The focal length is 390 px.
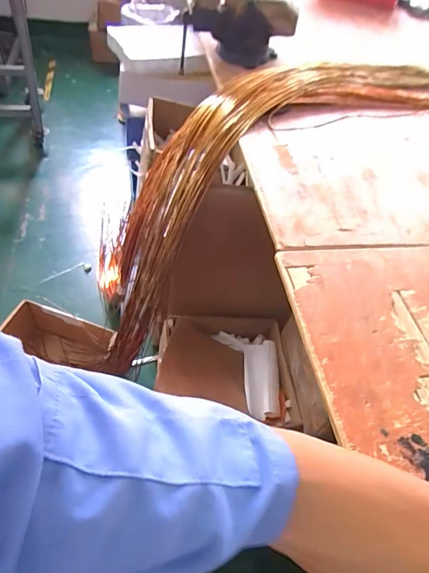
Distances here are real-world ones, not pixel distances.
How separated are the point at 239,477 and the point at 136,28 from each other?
1988 millimetres

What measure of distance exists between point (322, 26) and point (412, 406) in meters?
1.302

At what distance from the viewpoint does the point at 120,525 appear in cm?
15.3

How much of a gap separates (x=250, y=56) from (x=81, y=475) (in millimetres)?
1130

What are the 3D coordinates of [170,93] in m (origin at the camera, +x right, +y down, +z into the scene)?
(-0.186, -0.783, 1.661)

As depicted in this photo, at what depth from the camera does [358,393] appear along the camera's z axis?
1.578ft

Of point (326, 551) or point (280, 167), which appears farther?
point (280, 167)

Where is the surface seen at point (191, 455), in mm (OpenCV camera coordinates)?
(-11, 82, 183)

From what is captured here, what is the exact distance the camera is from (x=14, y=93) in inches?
90.03

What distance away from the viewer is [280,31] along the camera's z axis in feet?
3.294

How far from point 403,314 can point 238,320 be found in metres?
0.541

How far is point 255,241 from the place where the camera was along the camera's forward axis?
925 millimetres

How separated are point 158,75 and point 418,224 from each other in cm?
122.8

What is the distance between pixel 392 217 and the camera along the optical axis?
71.3 cm

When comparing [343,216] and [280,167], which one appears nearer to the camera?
[343,216]

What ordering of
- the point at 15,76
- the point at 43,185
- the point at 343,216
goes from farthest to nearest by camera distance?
1. the point at 15,76
2. the point at 43,185
3. the point at 343,216

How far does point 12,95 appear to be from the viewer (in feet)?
7.572

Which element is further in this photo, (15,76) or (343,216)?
(15,76)

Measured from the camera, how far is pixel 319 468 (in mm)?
217

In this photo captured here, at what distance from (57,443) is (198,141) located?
0.805 m

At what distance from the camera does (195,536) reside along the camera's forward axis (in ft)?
0.569

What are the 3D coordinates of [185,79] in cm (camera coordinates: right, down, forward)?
(-11.9, -80.4, 160.3)

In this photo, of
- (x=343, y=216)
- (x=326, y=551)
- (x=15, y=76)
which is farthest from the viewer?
(x=15, y=76)
